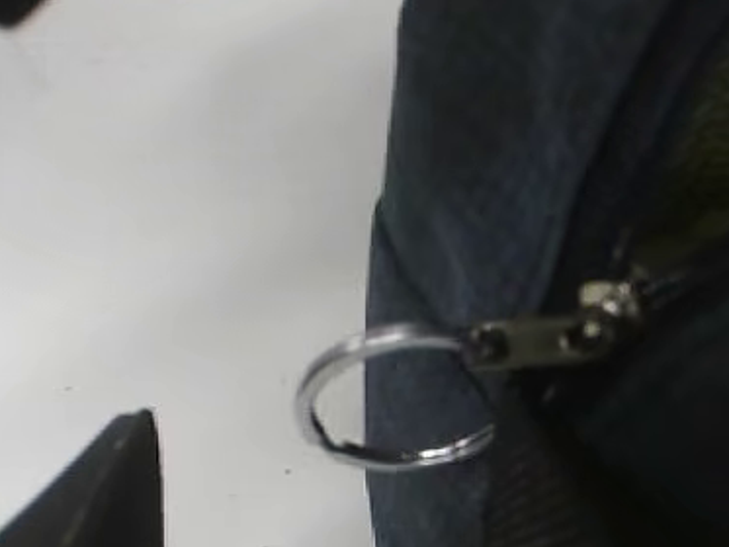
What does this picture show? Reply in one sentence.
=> A dark fabric item with a zipper lies on a white surface, with a shiny ring attached to the zipper pull.
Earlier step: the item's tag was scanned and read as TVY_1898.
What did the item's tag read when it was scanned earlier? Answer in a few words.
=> TVY_1898
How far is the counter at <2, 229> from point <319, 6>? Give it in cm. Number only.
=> 12.7
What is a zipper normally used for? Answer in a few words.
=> Opening and closing fabric items
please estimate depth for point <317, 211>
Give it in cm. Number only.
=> 27.6
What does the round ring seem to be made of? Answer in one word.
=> Metal
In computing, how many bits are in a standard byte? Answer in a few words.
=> Eight bits
